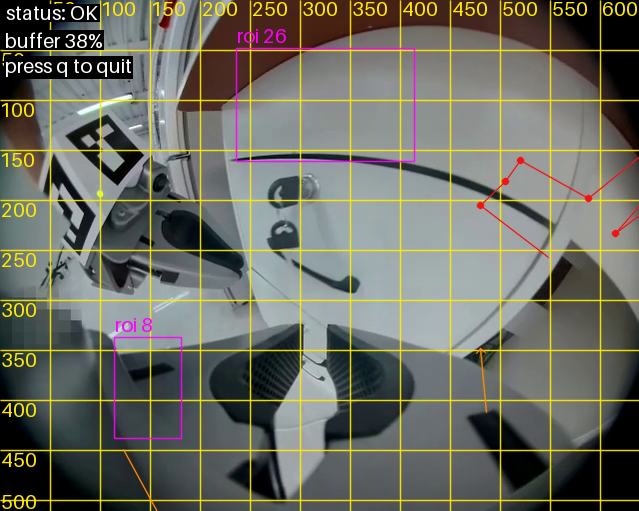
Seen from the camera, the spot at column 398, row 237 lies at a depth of 3.3in.
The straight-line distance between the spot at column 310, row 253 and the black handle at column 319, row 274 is 0.9in.
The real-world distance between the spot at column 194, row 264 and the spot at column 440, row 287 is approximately 7.4in.
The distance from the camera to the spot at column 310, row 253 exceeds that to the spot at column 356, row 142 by 2.8in.
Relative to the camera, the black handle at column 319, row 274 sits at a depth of 5.5in.
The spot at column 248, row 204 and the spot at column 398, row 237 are 7.2in apart.
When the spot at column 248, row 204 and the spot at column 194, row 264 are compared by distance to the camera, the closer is the spot at column 194, row 264.
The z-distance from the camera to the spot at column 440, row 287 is 3.0in.
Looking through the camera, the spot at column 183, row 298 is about 24.2in away.
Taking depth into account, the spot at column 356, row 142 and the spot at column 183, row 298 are 37.7in apart.
